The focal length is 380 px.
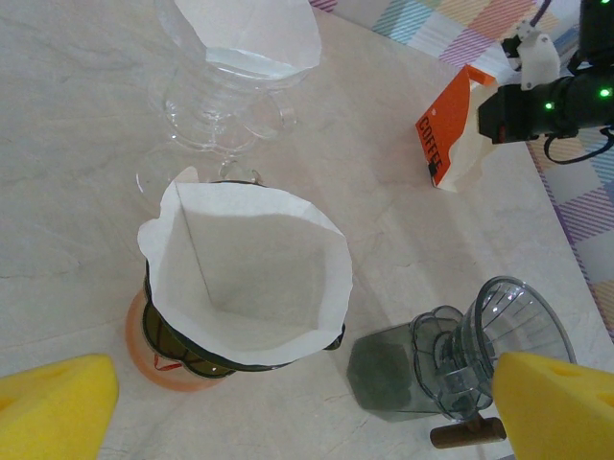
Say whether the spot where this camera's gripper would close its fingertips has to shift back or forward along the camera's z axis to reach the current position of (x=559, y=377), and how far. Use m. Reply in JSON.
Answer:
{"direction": "back", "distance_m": 0.018}

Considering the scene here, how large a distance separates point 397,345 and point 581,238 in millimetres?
648

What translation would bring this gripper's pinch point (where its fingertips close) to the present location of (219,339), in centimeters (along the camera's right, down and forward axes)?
(-3.8, 1.4, 7.8)

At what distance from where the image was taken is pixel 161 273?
0.550 ft

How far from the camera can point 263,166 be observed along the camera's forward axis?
1.460 ft

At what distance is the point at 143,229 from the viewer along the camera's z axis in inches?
6.24

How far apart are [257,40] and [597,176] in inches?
32.05

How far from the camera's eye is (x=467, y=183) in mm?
599

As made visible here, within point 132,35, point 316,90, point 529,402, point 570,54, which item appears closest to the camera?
point 529,402

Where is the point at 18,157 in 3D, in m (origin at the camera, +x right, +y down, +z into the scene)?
(-0.244, -0.064, 0.321)

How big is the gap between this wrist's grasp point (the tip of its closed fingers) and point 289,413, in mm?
282

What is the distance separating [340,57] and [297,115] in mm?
179

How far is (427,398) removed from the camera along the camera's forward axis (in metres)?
0.31

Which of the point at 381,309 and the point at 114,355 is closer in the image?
the point at 114,355

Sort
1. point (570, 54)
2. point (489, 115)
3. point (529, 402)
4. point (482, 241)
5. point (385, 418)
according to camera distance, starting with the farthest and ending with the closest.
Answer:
point (570, 54)
point (482, 241)
point (489, 115)
point (385, 418)
point (529, 402)

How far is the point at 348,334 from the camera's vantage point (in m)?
0.41

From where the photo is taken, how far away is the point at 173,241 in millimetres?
183

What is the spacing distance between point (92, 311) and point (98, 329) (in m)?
0.01

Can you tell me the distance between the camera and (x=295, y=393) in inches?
13.87

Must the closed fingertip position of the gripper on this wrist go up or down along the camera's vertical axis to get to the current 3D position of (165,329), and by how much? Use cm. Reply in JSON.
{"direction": "down", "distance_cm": 2.6}

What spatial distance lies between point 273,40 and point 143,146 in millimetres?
218

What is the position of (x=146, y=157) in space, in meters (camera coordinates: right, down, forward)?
(-0.156, -0.074, 0.378)

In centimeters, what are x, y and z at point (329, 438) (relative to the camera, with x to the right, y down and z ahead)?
(2.6, 19.4, 34.9)

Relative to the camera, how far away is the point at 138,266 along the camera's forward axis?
0.33 m

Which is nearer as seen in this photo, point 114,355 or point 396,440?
point 114,355

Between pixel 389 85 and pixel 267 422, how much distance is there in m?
0.56
